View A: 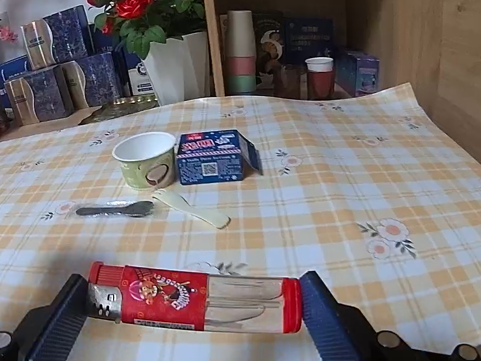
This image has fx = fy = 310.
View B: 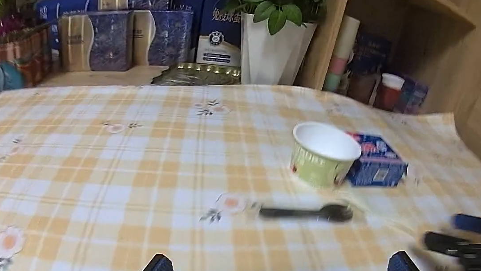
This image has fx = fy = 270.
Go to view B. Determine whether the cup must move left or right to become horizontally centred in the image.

left

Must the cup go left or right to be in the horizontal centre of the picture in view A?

right

